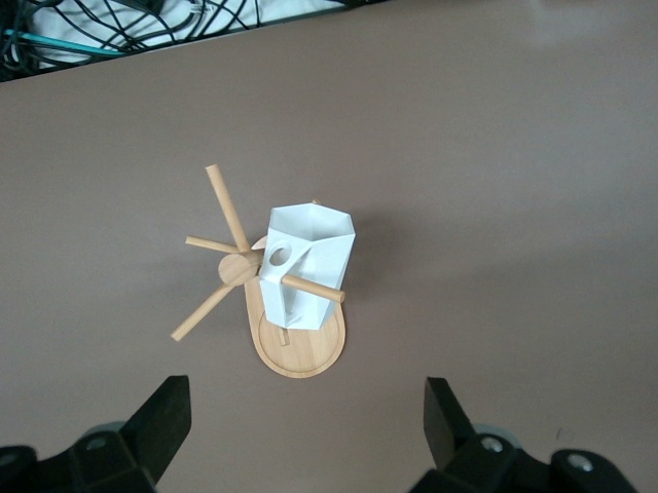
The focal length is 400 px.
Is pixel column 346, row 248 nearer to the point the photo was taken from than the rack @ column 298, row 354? yes
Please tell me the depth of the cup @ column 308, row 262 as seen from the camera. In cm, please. 34 cm
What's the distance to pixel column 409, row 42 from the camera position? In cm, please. 58 cm
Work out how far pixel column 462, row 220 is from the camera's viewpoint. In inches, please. 23 in
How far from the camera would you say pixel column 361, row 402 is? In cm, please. 60 cm
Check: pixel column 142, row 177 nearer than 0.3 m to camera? no
